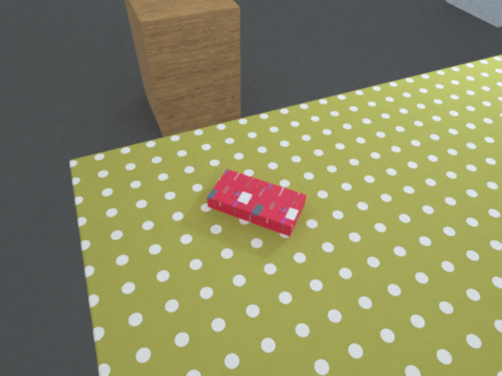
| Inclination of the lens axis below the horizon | 47° |
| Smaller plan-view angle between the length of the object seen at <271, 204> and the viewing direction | 67° |
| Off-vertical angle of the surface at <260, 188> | 90° |
